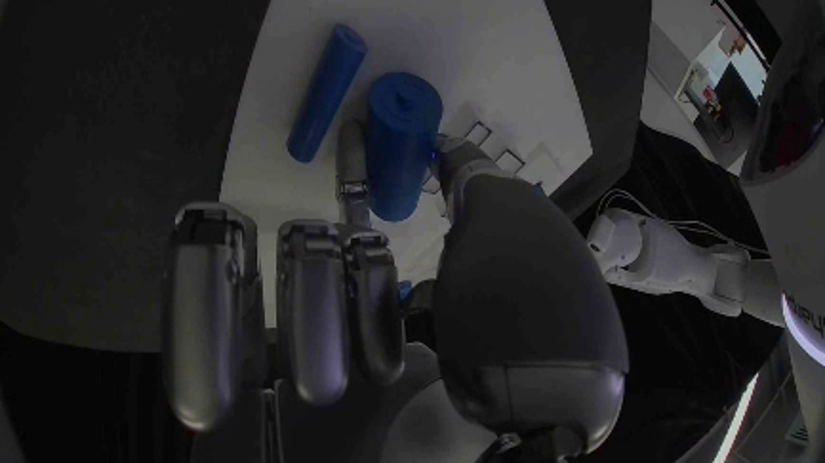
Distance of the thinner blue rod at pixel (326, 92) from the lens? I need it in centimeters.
9.1 centimeters.
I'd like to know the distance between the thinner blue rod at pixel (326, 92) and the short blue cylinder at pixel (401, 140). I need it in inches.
1.3 inches.
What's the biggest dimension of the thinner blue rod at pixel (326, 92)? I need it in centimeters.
5.1 centimeters.
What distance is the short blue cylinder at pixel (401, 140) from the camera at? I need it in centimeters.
10.3 centimeters.
